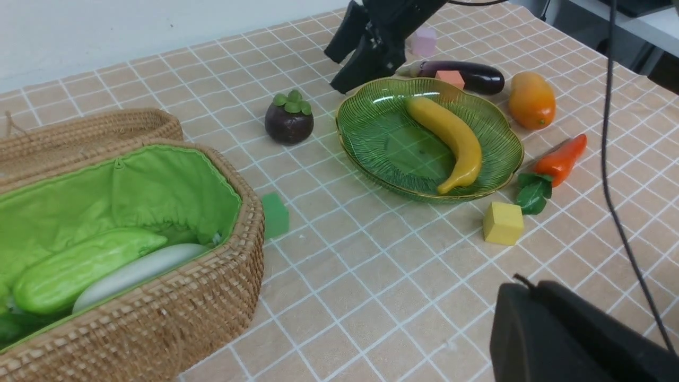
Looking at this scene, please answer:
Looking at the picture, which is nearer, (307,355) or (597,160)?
(307,355)

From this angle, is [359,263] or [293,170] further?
[293,170]

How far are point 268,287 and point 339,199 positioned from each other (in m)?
0.150

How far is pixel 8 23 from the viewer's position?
1.989ft

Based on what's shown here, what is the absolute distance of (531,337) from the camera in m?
0.092

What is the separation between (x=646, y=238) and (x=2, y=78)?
0.863m

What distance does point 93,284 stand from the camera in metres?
0.410

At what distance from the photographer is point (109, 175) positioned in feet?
1.410

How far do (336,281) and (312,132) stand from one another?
247 millimetres

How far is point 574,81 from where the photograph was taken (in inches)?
33.55

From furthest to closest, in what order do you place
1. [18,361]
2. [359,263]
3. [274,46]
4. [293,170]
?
[274,46]
[293,170]
[359,263]
[18,361]

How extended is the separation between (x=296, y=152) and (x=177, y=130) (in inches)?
6.38

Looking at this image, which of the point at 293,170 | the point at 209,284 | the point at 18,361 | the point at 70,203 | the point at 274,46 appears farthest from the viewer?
the point at 274,46

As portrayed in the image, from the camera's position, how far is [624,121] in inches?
30.73

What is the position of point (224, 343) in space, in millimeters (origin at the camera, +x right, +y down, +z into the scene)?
(-108, 133, 438)

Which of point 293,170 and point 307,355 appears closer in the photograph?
point 307,355

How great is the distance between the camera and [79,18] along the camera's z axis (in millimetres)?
658

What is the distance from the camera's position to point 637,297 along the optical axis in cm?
53.8

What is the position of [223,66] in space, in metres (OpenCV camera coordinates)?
(-0.188, -0.206, 0.757)

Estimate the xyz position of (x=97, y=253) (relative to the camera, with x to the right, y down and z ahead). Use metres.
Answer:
(-0.218, 0.051, 0.428)

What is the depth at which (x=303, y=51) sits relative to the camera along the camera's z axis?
2.676ft

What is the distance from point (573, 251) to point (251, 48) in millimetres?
576

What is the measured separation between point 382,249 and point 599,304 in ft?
0.795
